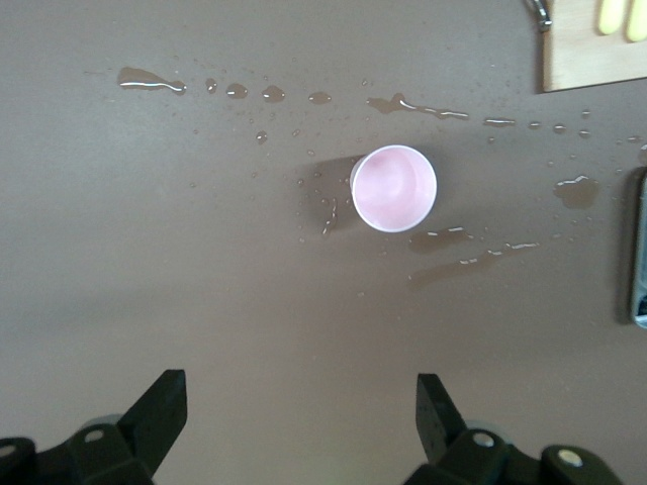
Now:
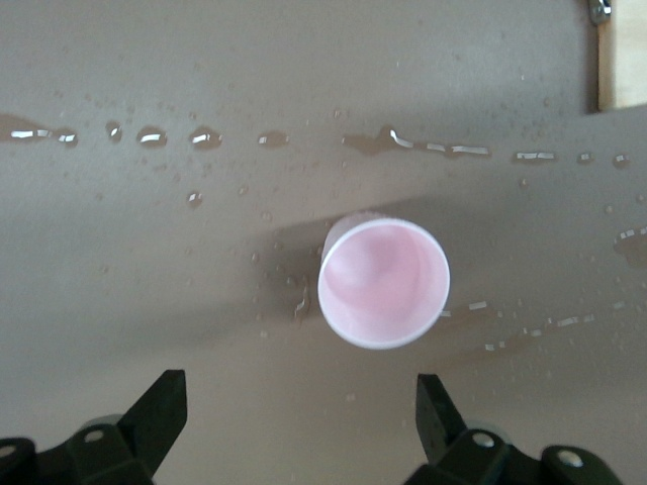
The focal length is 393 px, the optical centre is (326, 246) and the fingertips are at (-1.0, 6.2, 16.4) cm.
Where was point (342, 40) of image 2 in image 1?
[370, 32]
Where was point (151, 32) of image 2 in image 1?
[243, 19]
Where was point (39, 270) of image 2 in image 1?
[147, 182]
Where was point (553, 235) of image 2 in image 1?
[511, 180]
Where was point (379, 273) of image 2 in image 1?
[388, 190]
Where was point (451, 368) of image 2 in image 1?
[434, 276]
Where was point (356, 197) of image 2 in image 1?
[374, 143]
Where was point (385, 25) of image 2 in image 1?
[400, 23]
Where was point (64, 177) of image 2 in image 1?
[172, 116]
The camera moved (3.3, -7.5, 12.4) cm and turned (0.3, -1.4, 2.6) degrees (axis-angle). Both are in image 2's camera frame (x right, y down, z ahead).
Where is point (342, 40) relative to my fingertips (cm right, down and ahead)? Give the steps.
Match in image 1: (370, 32)
Lens distortion: small
Corrected for the turn = (370, 32) rotated by (-0.3, 1.4, -2.6) degrees = (370, 32)
Shift in x = 370 - 342 = 28 px
Pixels from centre = 370 - 326 = 44 px
Depth = (focal length * move right - pixels from centre * move ahead) / shift = (393 * 3.3 - 44 * 12.4) / 28 = (1296.9 - 545.6) / 28 = 751.3 / 28 = 26.8 cm
Right of the camera = (x - centre x) * depth / focal length = (342 - 326) * 26.8 / 393 = 1.1 cm
Down from the camera = (y - centre y) * depth / focal length = (40 - 246) * 26.8 / 393 = -14.0 cm
From the fingertips = (right, down, depth) - fingertips = (1.1, -14.0, 26.8) - (-1.0, 6.2, 16.4) = (2.1, -20.2, 10.4) cm
Would closing now pinch that exact spot? no
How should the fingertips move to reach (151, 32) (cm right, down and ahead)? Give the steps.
Match in image 1: (243, 19)
Lens distortion: small
Corrected for the turn = (243, 19) rotated by (-0.3, 1.4, -2.6) degrees = (243, 27)
Shift in x = 243 - 151 = 92 px
Pixels from centre = 243 - 326 = -83 px
Depth = (focal length * move right - pixels from centre * move ahead) / shift = (393 * 3.3 - (-83) * 12.4) / 92 = (1296.9 - (-1029.2)) / 92 = 2326.1 / 92 = 25.3 cm
Right of the camera ≈ -11.4 cm
Down from the camera ≈ -14.0 cm
From the fingertips = (right, down, depth) - fingertips = (-11.4, -14.0, 25.3) - (-1.0, 6.2, 16.4) = (-10.4, -20.2, 8.9) cm
Would closing now pinch that exact spot? no
